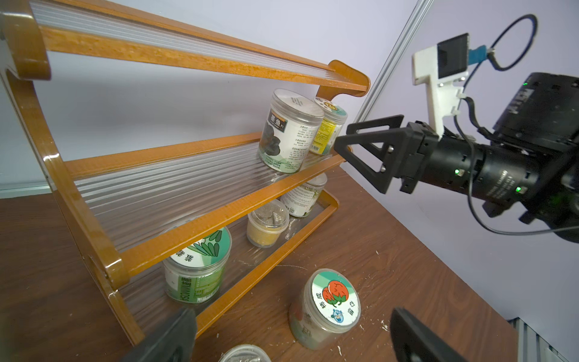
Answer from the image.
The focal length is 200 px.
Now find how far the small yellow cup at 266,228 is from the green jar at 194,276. Around 13.8 cm.
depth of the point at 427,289 49.5 cm or so.
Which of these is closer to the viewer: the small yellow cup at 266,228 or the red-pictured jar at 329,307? The red-pictured jar is closer.
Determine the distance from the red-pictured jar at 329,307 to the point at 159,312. I'd say 23.2 cm.
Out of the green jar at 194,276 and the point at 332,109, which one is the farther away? The more distant is the point at 332,109.
